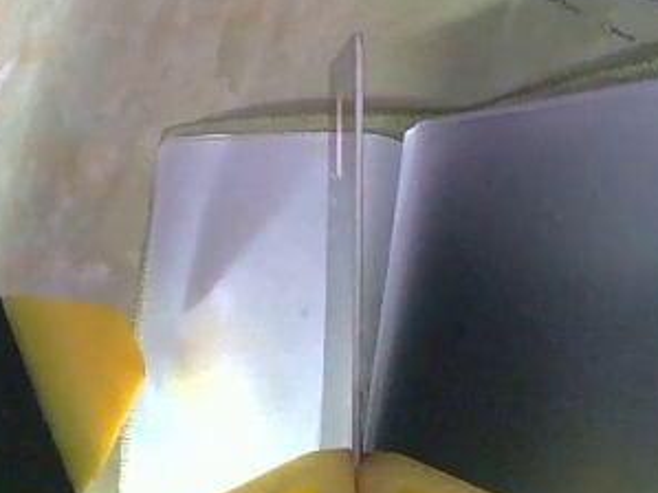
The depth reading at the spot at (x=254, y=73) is 19.3 centimetres.
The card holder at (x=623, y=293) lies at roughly 10.2 centimetres from the camera.
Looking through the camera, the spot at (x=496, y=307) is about 11.6 centimetres away.
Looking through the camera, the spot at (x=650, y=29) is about 12.1 centimetres away.
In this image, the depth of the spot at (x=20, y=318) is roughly 14.4 centimetres.
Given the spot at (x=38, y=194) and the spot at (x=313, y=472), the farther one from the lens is the spot at (x=38, y=194).
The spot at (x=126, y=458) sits 19.0 centimetres from the camera.
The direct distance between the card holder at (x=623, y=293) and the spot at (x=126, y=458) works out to 12.5 centimetres.
